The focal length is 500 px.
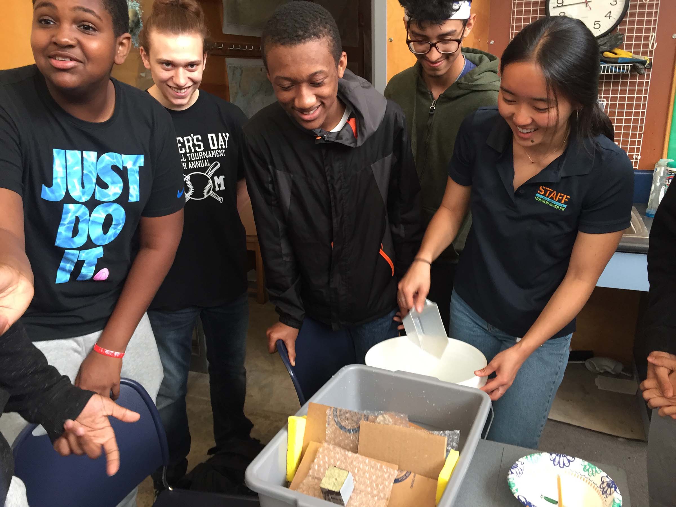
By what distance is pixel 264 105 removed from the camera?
3240mm

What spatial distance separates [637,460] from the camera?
2.03m

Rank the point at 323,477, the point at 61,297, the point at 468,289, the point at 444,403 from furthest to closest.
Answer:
the point at 468,289
the point at 61,297
the point at 444,403
the point at 323,477

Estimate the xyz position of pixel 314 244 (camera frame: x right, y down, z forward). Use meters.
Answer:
(-0.06, -0.02, 1.37)

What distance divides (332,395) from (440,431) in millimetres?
205

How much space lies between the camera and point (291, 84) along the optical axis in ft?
3.83

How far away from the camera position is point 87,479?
1.02 m

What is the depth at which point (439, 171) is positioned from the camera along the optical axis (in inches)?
63.4

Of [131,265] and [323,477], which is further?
[131,265]

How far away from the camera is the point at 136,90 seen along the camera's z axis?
119 centimetres

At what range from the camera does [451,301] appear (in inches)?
55.9

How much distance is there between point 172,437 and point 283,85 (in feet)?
4.09

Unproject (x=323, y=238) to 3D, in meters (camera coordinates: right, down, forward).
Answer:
(-0.04, -0.04, 1.36)

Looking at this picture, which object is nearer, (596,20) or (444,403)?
(444,403)

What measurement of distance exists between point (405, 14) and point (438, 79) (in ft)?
0.72

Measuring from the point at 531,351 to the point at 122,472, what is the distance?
0.93m

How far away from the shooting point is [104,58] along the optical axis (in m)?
1.00

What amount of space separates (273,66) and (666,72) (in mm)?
2031

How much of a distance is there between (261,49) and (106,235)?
572 millimetres

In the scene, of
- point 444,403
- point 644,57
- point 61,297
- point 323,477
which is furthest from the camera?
point 644,57

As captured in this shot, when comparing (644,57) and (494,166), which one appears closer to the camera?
(494,166)

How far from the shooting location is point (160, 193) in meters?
1.22

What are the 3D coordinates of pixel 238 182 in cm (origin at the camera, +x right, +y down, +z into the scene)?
(-34, -24, 169)
